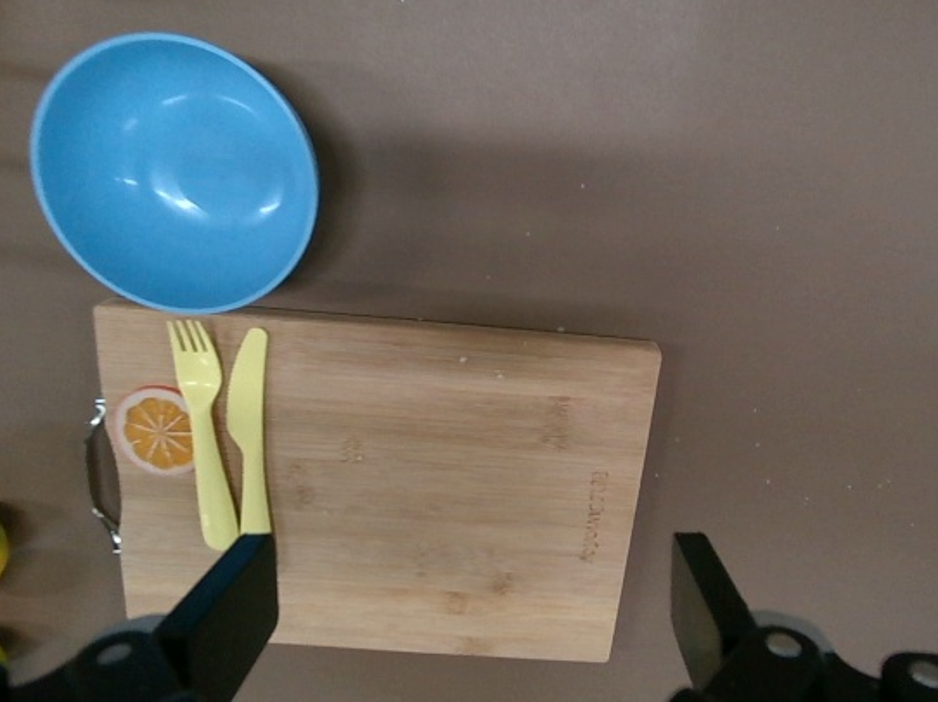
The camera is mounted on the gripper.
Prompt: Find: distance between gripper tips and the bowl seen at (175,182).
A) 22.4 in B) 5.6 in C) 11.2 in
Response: C)

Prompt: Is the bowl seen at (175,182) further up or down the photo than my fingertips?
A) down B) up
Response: B)

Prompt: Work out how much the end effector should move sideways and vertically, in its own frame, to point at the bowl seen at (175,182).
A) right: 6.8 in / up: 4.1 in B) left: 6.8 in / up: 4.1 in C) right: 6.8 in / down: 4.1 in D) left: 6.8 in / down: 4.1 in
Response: B)

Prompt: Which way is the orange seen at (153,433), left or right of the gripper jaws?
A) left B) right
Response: A)

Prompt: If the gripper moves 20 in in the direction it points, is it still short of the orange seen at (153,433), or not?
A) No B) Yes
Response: A)

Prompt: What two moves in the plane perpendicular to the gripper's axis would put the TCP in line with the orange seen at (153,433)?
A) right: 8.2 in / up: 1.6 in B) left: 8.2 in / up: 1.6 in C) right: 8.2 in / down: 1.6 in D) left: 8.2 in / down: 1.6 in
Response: D)

